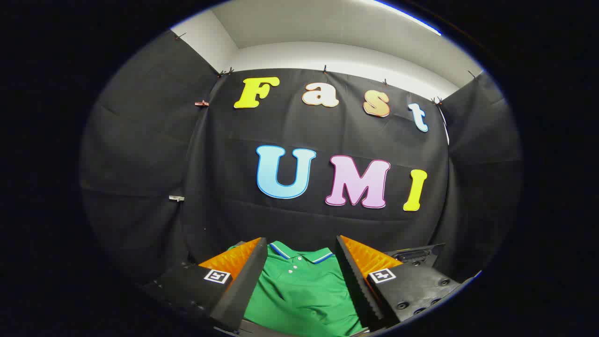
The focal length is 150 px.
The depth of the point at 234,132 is 0.841 metres.
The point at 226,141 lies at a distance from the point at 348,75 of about 1.020 metres.
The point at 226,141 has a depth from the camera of 0.838 metres.
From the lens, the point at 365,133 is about 0.834 metres away.
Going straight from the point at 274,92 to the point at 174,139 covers 0.729 metres.
